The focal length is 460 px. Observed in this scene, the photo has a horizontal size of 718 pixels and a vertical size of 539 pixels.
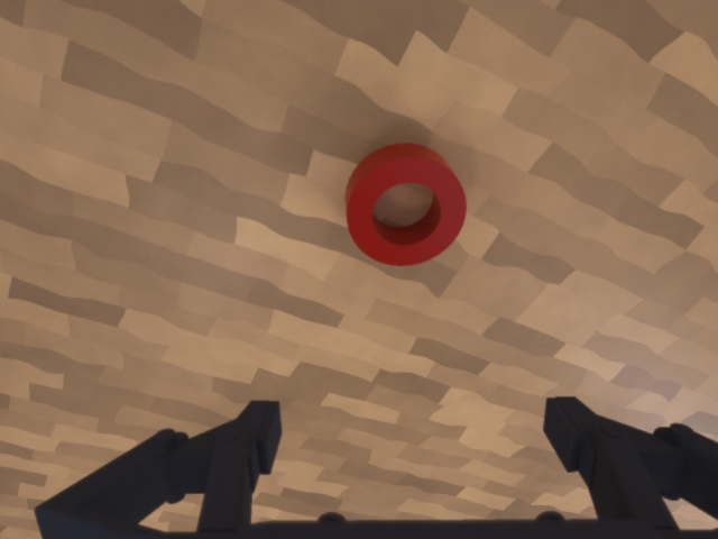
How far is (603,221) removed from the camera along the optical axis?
24.2 cm

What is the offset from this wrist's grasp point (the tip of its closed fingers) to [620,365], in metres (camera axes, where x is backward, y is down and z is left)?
(-0.181, 0.025, -0.160)

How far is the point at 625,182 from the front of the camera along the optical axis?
23.0 cm

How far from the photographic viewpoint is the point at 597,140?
0.713 feet

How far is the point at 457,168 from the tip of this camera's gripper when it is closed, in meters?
0.135

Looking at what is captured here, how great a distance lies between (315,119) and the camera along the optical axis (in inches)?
8.03

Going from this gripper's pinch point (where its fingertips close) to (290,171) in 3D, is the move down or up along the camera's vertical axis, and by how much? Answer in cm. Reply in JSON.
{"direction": "up", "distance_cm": 8.5}

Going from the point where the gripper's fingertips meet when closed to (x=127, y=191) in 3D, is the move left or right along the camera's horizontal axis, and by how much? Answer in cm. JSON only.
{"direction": "left", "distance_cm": 12.4}

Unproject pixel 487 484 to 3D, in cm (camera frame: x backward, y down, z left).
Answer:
(-37.1, 17.4, -10.4)

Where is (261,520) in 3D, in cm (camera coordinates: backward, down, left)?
(-38.0, 20.8, 8.0)

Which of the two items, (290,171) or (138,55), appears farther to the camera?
(290,171)

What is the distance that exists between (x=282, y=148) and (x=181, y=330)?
0.126 meters

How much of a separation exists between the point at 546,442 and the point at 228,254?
0.897 ft

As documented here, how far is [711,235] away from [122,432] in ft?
1.249

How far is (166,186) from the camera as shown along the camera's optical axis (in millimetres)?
217

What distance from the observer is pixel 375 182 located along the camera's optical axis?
202 mm

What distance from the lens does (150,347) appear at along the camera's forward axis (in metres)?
0.270

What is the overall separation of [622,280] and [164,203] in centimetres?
25.3

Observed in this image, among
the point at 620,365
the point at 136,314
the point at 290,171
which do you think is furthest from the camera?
the point at 620,365

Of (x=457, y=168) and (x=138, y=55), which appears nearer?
(x=138, y=55)

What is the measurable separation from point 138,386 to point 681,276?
333mm

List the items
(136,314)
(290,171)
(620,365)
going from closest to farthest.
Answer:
(290,171)
(136,314)
(620,365)

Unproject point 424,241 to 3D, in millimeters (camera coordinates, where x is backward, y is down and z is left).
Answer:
(-220, -13, -32)

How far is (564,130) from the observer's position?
214 millimetres

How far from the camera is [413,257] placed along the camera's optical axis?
224 mm

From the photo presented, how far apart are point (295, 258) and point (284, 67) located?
0.094 metres
